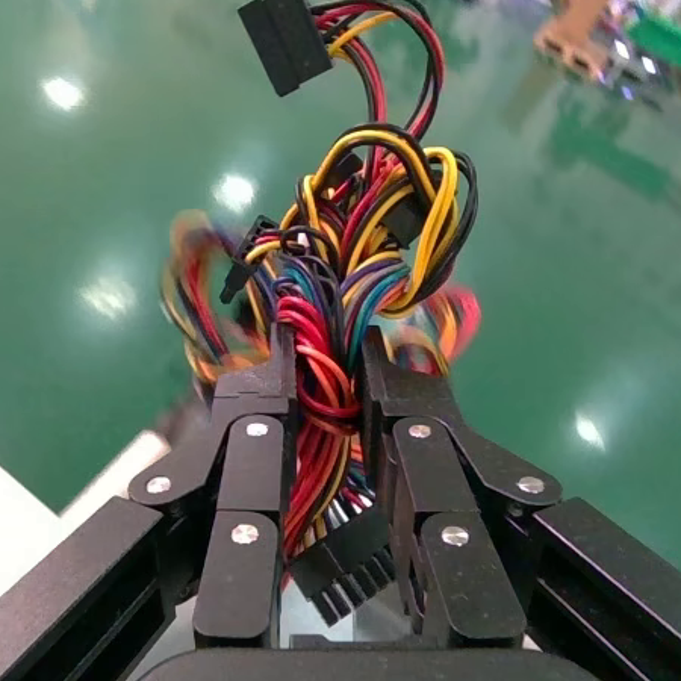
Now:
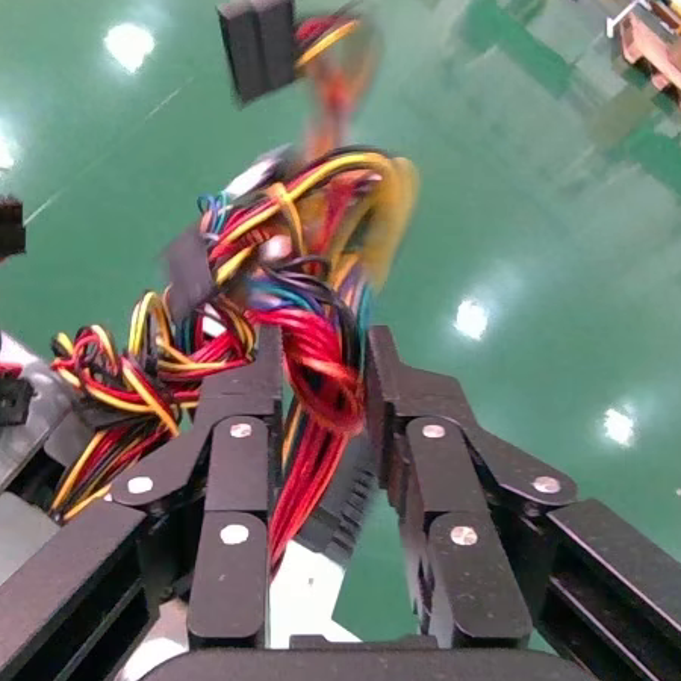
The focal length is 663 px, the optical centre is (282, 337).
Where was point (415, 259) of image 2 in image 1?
[529, 367]
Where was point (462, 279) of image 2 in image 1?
[580, 386]
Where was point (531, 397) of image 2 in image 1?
[670, 498]
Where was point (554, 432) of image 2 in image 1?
out of view
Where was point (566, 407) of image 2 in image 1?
out of view
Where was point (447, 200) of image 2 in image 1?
[555, 309]
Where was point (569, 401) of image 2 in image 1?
out of view
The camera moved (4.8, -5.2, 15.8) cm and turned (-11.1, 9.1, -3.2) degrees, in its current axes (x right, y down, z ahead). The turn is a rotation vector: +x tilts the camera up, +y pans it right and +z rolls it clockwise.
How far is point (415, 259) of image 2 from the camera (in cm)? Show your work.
In image 1: (529, 367)
Lens distortion: small
Without the rotation = (529, 367) rotated by (11.1, -9.1, 3.2) degrees = (418, 250)
Shift in y = 250 − 259 = -9 px, too small to triangulate
Depth ≈ 220.3 cm
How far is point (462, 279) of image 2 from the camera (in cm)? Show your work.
In image 1: (580, 386)
Lens distortion: small
Without the rotation = (580, 386) rotated by (11.1, -9.1, 3.2) degrees = (462, 271)
Shift in y = 271 − 279 = -8 px, too small to triangulate
Depth ≈ 228.4 cm
